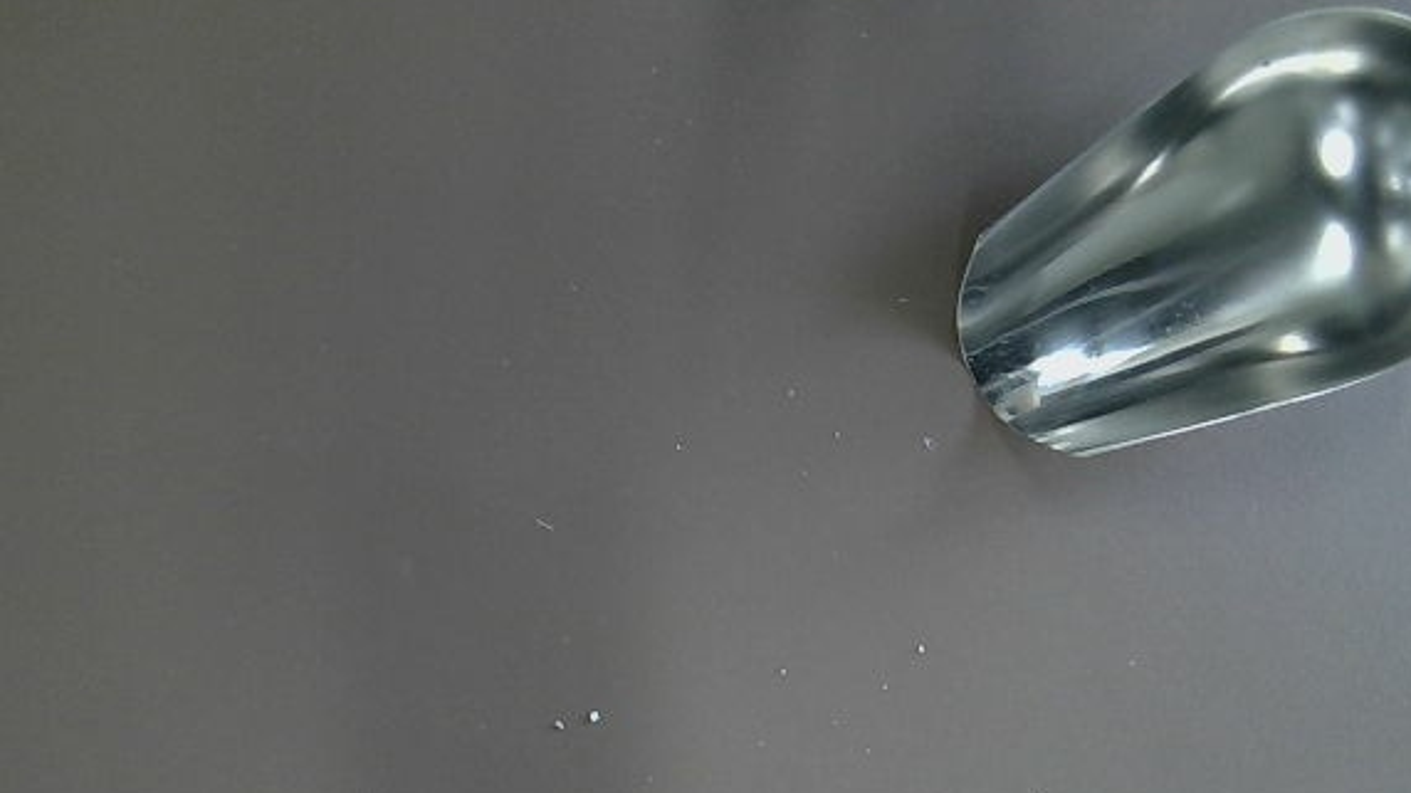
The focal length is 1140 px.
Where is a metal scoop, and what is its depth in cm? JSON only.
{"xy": [1298, 218], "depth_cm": 31.5}
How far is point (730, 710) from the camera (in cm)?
35.4
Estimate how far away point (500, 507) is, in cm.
34.8
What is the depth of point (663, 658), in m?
0.352
